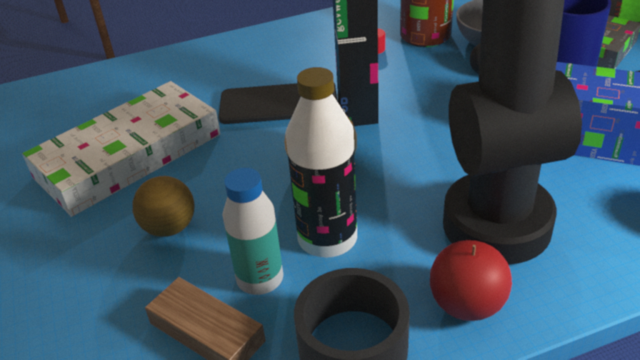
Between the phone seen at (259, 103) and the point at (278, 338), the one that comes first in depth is the point at (278, 338).
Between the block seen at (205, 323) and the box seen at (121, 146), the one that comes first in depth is the block.
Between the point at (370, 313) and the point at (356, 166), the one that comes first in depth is the point at (370, 313).
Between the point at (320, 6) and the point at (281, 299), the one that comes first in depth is the point at (281, 299).
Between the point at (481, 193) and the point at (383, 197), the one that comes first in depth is the point at (481, 193).
